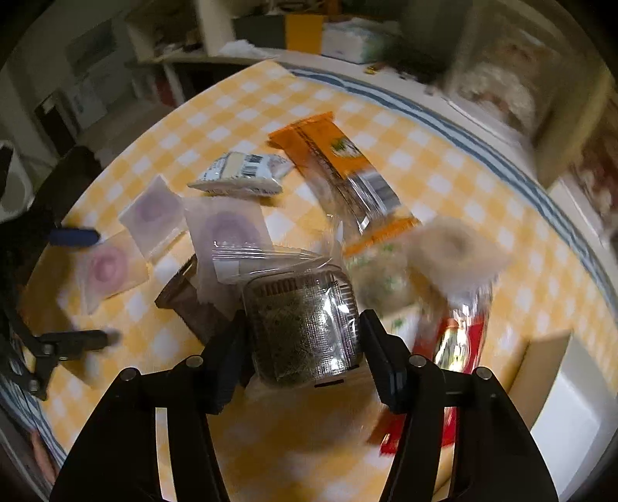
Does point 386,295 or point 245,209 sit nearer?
point 386,295

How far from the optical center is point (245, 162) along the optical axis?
0.147 meters

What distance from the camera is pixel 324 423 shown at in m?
0.111

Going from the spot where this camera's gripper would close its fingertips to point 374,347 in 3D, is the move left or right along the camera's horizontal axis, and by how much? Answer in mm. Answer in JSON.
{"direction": "right", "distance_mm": 26}

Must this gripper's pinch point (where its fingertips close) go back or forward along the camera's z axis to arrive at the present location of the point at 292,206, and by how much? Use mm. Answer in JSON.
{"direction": "forward", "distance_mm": 38}

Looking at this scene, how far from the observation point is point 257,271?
10.4cm

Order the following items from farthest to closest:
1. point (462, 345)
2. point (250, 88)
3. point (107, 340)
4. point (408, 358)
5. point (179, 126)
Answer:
1. point (250, 88)
2. point (179, 126)
3. point (107, 340)
4. point (462, 345)
5. point (408, 358)

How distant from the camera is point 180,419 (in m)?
0.045

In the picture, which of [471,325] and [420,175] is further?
[420,175]

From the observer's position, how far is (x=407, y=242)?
0.438ft

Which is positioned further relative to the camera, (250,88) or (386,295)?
(250,88)

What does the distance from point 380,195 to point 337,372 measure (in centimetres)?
10.2

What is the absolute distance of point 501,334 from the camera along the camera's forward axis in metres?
0.120

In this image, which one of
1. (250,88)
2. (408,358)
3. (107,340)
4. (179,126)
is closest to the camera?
(408,358)

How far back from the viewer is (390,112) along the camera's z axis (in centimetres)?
20.4

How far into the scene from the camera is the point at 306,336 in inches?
3.56

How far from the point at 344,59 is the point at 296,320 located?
0.415 meters

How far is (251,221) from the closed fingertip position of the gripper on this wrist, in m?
0.073

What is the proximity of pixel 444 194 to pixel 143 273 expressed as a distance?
243 mm

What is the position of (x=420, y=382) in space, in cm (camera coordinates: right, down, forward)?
(3.7, 4.1, 6.1)

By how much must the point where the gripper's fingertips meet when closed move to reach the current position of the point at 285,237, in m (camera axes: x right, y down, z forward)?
(-0.013, -0.047, 0.029)

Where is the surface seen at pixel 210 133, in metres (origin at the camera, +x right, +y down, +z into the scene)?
(-0.092, -0.117, 0.199)

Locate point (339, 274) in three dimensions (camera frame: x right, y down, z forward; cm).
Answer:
(1.6, 1.0, 10.4)

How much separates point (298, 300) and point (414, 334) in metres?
0.083

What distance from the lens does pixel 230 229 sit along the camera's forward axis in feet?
0.490

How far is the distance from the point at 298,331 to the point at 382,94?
10.74 inches
